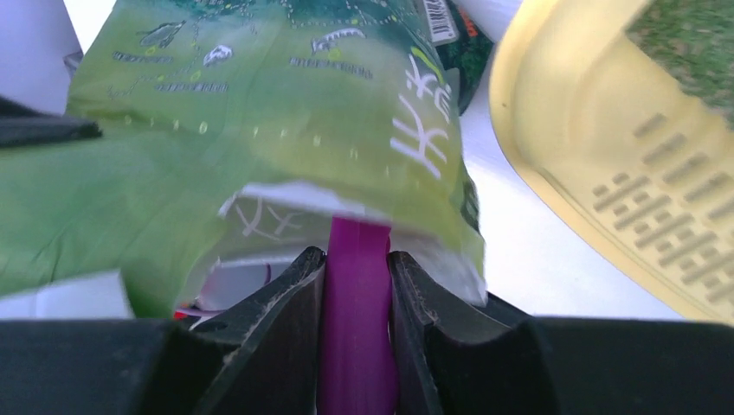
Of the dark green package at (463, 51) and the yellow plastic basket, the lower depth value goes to the yellow plastic basket.
